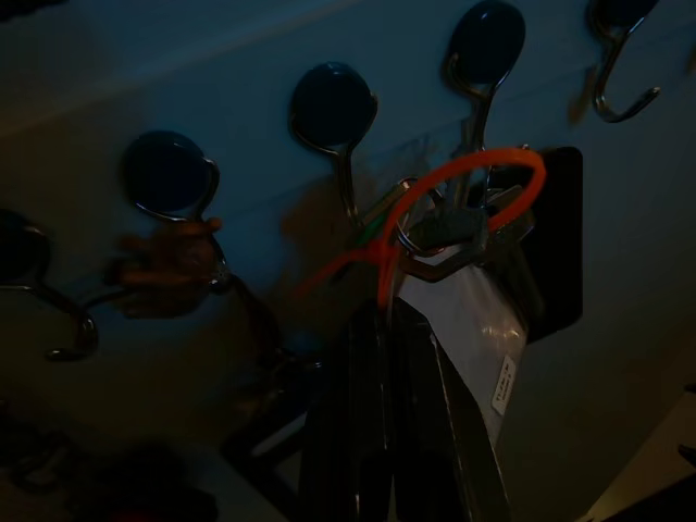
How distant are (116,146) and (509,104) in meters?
0.109

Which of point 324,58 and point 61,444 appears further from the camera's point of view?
point 61,444

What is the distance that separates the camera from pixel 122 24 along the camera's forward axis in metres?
0.085

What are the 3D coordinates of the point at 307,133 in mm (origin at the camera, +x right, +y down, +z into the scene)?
(-10, -32, 108)

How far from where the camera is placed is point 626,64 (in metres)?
0.138

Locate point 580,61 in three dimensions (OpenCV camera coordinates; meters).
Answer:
(0.071, -0.061, 0.131)

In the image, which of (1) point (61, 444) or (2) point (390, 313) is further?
(1) point (61, 444)

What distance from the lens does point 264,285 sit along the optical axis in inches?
5.38

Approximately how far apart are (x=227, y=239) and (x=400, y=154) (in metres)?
0.055

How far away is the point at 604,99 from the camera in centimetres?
14.1

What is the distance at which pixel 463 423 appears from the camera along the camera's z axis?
0.072 meters

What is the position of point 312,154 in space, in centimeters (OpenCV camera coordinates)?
(-0.9, -2.9, 11.5)

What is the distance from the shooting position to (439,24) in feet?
0.350

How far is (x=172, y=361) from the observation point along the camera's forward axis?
14.3 cm

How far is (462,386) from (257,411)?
3.37 inches

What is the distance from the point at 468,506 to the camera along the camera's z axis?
61 millimetres

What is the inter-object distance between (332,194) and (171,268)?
4.8 centimetres

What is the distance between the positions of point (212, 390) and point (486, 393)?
9.9cm

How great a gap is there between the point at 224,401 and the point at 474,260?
0.377ft

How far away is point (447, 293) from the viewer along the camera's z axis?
0.448ft
